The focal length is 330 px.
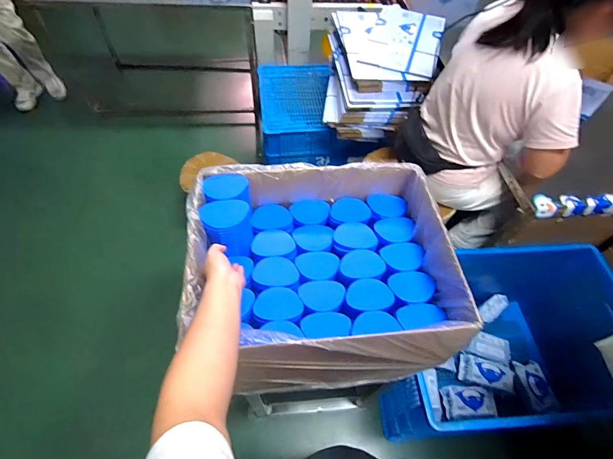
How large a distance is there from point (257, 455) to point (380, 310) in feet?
2.92

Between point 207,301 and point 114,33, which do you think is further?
point 114,33

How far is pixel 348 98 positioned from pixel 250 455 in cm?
135.4

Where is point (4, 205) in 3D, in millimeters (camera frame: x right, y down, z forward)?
(-1948, -157, 2174)

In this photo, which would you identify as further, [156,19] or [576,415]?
[156,19]

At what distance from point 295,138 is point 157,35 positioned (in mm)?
1633

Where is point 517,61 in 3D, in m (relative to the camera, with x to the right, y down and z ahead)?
(0.524, -0.417, 0.823)

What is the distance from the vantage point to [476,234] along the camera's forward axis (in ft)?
4.33

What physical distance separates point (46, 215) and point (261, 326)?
7.613ft

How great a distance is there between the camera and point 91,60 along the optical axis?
7.559 ft

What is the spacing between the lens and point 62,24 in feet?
6.82

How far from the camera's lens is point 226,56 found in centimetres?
248.6

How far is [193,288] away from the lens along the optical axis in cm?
55.2

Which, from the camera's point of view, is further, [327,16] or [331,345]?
[327,16]

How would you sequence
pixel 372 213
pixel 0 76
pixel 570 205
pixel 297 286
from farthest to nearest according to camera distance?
pixel 0 76
pixel 570 205
pixel 372 213
pixel 297 286

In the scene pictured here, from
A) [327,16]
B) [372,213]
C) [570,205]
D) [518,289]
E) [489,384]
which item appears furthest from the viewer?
[327,16]

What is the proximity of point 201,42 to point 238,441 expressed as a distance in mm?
2586

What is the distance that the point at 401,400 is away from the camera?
3.761 ft

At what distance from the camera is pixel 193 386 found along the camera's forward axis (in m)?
0.40

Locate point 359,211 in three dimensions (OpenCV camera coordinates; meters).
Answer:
(0.128, -0.042, 0.792)

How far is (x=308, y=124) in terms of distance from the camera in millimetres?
1557

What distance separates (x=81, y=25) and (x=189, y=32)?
26.23 inches

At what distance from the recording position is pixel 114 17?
7.303 feet
